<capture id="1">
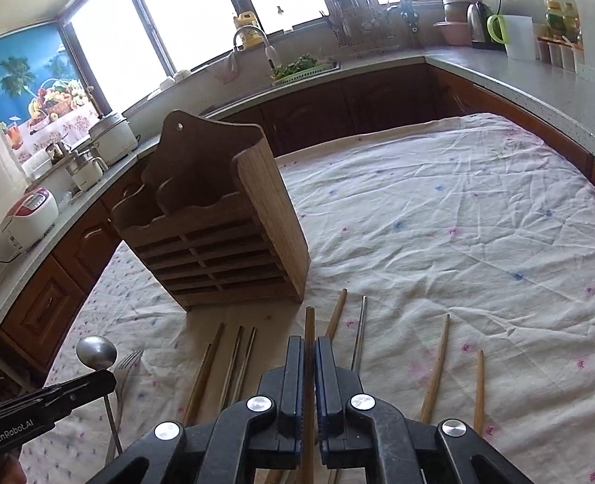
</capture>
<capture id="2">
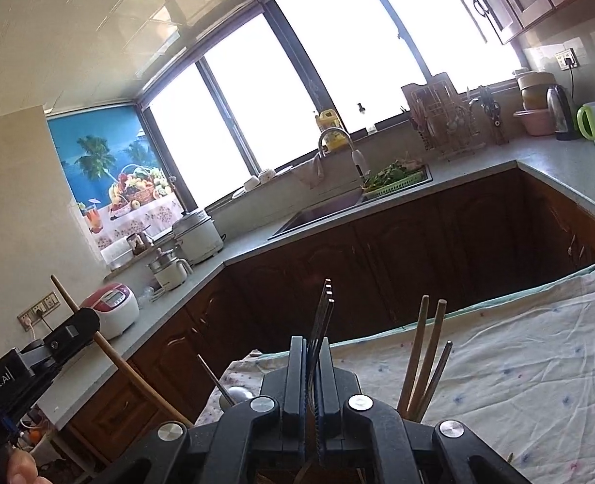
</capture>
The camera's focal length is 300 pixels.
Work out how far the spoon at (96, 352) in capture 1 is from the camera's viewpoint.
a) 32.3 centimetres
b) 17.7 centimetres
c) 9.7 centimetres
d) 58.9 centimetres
b

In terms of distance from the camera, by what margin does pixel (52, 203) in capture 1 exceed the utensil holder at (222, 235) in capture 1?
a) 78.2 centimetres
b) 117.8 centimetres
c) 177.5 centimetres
a

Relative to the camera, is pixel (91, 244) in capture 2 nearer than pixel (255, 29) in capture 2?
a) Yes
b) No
a

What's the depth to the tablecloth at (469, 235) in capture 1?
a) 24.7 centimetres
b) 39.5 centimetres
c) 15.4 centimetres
a

